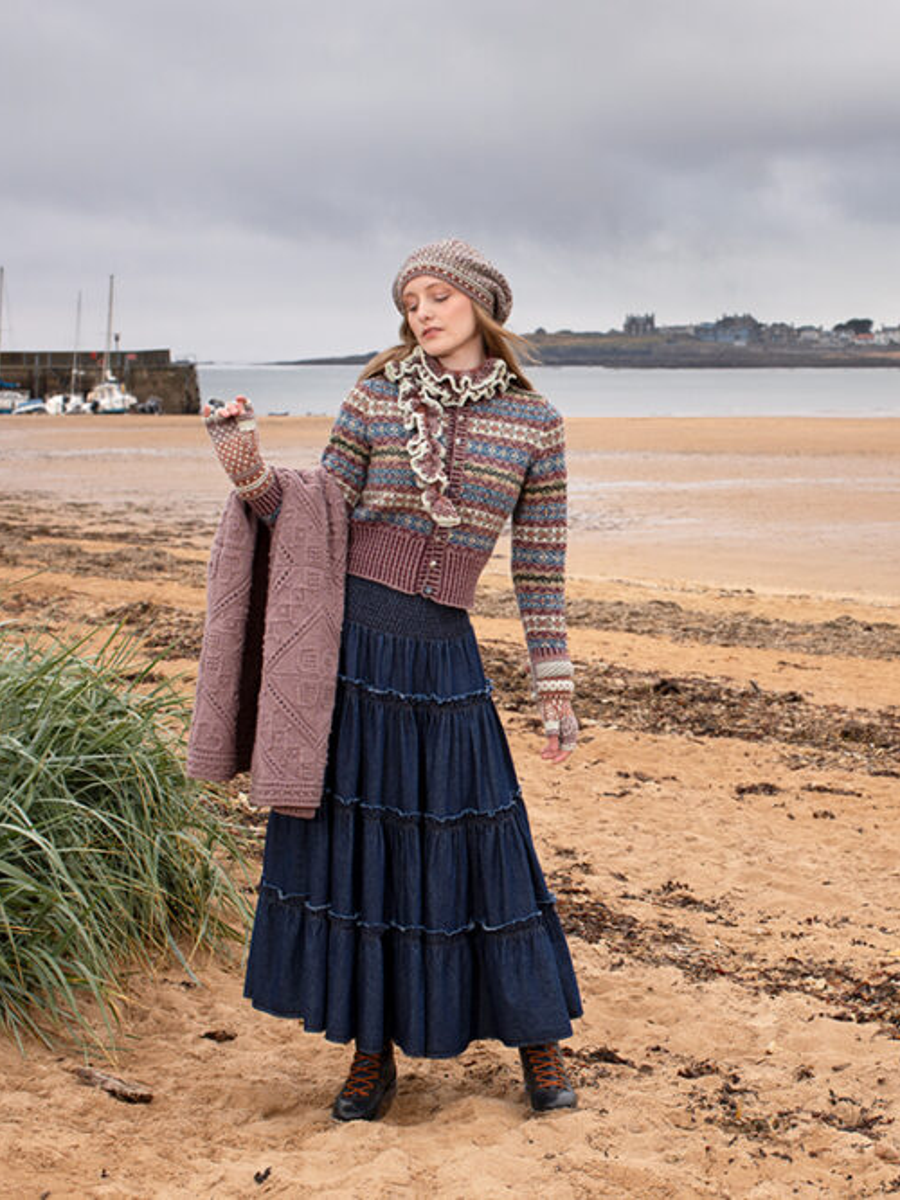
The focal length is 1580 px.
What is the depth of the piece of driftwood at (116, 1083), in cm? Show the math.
Edge pixels: (70, 1071), (153, 1099)
Actual size ≈ 21.5 cm
Size in pixels = √((153 − 70)² + (1099 − 1071)²) = 88 px
Depth = focal length × actual size / size in pixels = 1580 × 21.5 / 88 = 386.0 cm
